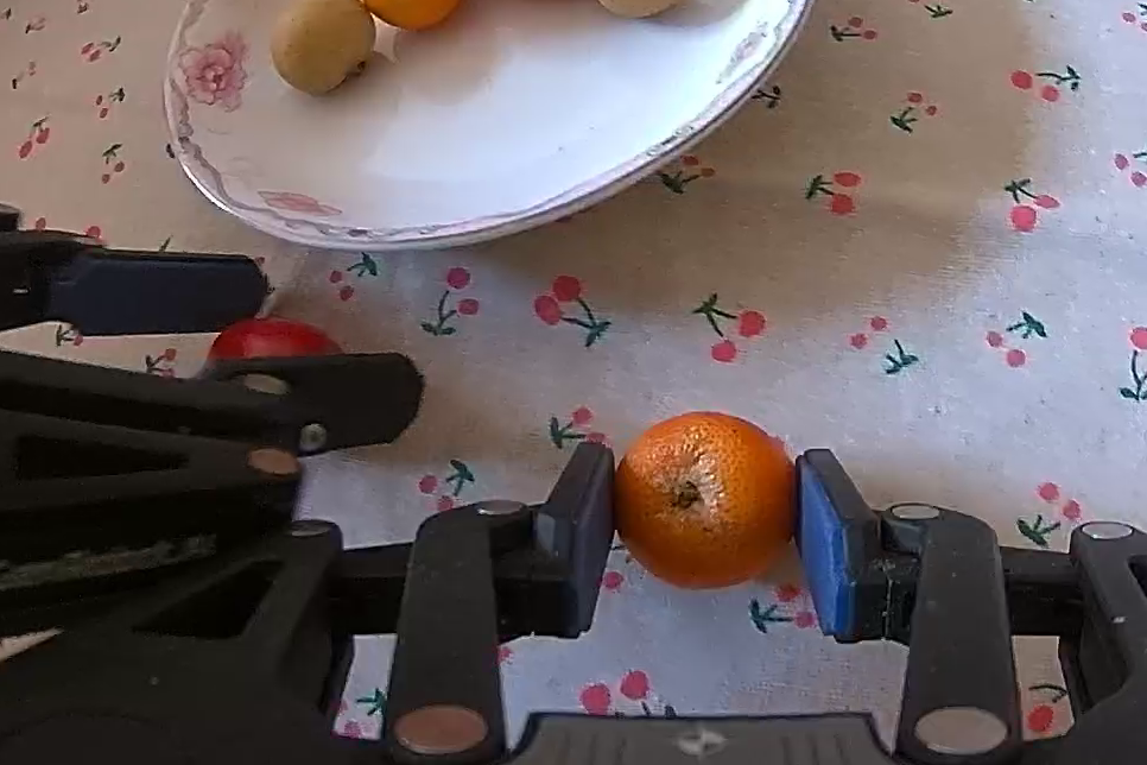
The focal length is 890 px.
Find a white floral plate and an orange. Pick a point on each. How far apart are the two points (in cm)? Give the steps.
White floral plate: at (515, 115), depth ≈ 22.8 cm
Orange: at (701, 490), depth ≈ 13.7 cm
Offset in the image plane ≈ 8.9 cm
Depth offset = 22.8 - 13.7 = 9.1 cm
Distance = √(offset in the image plane² + depth offset²) = √(8.9² + 9.1²) = 12.7 cm
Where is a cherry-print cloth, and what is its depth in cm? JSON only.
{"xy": [1109, 201], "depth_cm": 20.1}
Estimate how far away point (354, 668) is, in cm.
16.2
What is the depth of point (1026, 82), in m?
0.223
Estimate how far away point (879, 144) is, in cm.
21.9
